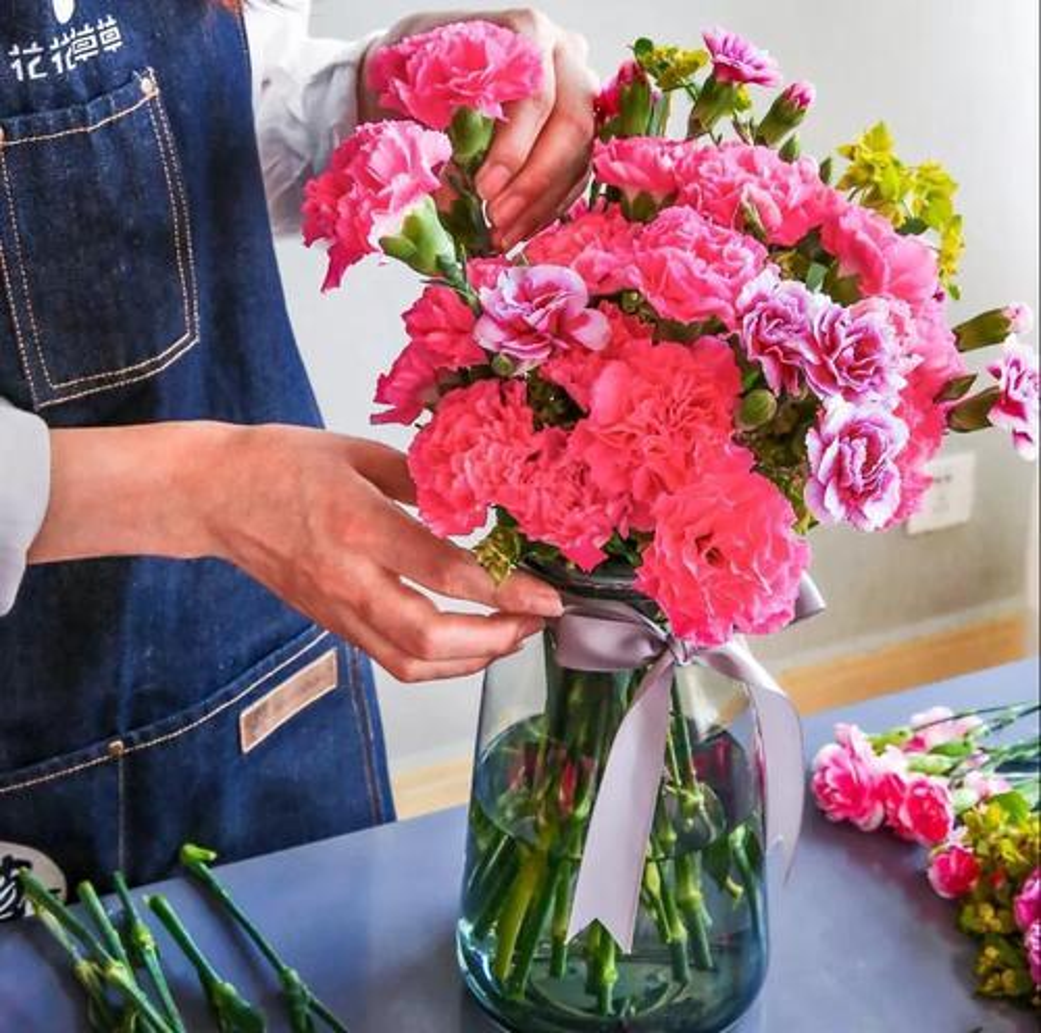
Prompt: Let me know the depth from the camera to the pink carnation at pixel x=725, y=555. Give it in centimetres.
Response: 113.1 centimetres.

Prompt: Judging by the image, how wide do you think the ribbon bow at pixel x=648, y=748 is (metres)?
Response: 0.139 metres.

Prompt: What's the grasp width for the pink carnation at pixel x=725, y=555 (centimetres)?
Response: 7.2 centimetres.

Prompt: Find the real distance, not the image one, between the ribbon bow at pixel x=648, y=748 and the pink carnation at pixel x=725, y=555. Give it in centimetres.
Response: 16.1 centimetres.

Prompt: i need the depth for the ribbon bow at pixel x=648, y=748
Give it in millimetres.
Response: 1252 millimetres.

